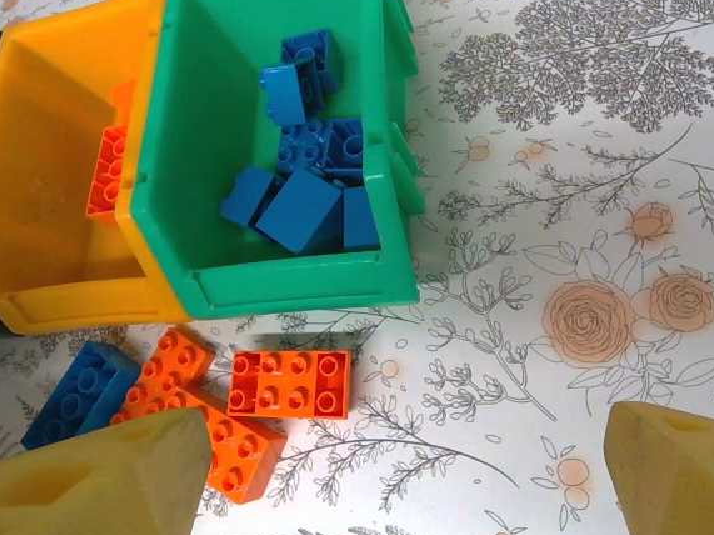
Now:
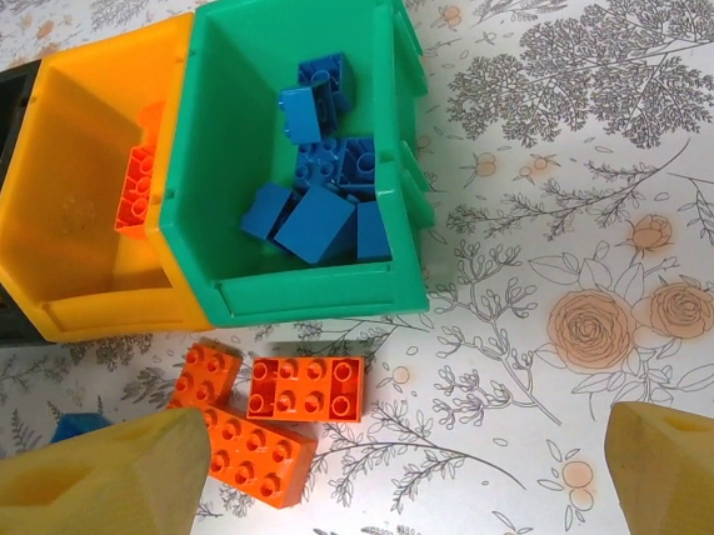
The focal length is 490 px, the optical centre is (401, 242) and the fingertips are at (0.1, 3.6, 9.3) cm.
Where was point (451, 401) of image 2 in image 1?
[442, 397]
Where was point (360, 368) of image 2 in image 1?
[347, 362]
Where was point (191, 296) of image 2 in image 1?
[167, 287]
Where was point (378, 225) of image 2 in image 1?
[366, 212]
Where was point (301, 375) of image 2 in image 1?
[285, 370]
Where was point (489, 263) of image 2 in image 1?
[482, 252]
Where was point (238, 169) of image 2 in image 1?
[217, 151]
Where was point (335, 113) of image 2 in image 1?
[321, 93]
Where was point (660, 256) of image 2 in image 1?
[660, 246]
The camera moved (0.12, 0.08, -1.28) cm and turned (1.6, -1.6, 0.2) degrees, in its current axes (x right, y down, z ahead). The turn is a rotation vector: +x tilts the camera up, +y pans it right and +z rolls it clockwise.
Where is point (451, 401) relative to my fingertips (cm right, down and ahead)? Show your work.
In image 1: (442, 397)
Lens distortion: small
With the camera's turn undone = (442, 397) rotated by (-1.6, 1.6, -0.2) degrees = (457, 412)
Parallax in y = 412 - 401 = 11 px
Pixels from centre = 412 - 242 = 170 px
Depth = (focal length × move down - pixels from centre × move ahead) / parallax = (490 × 0.08 - 170 × (-1.28)) / 11 = (39.2 - (-217.6)) / 11 = 256.8 / 11 = 23.3 cm
Right of the camera = (x - centre x) × depth / focal length = (451 - 401) × 23.3 / 490 = 2.4 cm
Down from the camera = (y - centre y) × depth / focal length = (401 - 242) × 23.3 / 490 = 7.6 cm
Offset = (right, down, depth) - fingertips = (2.4, 7.6, 23.3) - (0.1, 3.6, 9.3) = (2.3, 4.0, 14.0) cm
Between the fingers? no
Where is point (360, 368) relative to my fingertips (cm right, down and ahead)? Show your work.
In image 1: (347, 362)
Lens distortion: small
With the camera's turn undone = (347, 362) rotated by (-1.6, 1.6, -0.2) degrees = (361, 376)
Parallax in y = 376 - 368 = 8 px, too small to triangulate
Depth ≈ 24.4 cm
Right of the camera = (x - centre x) × depth / focal length = (360 - 401) × 24.4 / 490 = -2.0 cm
Down from the camera = (y - centre y) × depth / focal length = (368 - 242) × 24.4 / 490 = 6.3 cm
Offset = (right, down, depth) - fingertips = (-2.0, 6.3, 24.4) - (0.1, 3.6, 9.3) = (-2.1, 2.7, 15.1) cm
Between the fingers? no
